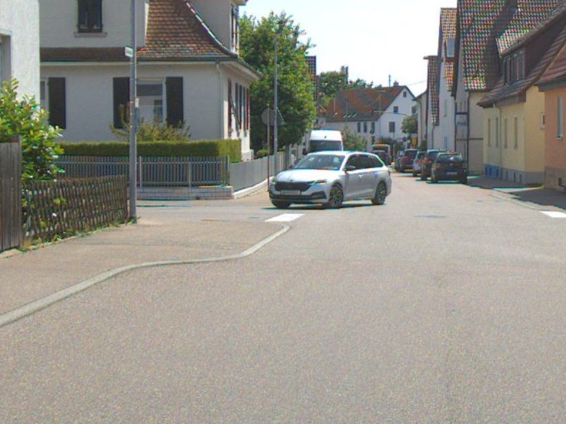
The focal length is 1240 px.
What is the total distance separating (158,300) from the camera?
12821 mm

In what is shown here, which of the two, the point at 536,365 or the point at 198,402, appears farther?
the point at 536,365

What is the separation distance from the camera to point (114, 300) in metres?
12.9

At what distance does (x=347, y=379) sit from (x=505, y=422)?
1.61m

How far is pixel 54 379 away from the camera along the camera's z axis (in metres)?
8.55

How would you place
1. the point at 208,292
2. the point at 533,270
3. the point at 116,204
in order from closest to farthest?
the point at 208,292 < the point at 533,270 < the point at 116,204

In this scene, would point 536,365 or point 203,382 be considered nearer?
point 203,382

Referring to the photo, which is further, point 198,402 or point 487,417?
point 198,402

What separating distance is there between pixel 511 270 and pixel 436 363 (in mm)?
7534

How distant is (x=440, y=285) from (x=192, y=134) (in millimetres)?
29038

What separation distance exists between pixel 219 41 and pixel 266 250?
28391 mm

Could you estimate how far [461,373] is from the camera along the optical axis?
28.4 ft

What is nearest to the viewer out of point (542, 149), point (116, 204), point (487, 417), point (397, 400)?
point (487, 417)

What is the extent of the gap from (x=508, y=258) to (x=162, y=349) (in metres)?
9.35

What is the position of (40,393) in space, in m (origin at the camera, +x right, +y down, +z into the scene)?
(-1.51, 1.08, 8.02)

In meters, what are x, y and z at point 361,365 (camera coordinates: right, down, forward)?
(0.57, 1.05, 8.97)

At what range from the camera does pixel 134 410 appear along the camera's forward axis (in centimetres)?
749

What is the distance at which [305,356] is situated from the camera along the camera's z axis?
30.7 feet

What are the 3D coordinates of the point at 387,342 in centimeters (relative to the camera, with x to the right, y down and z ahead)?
(85, 100, 1005)

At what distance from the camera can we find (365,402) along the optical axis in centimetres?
759

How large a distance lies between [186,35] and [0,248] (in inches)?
1086

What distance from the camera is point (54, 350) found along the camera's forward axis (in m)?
9.78

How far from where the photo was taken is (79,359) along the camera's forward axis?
9.29 m
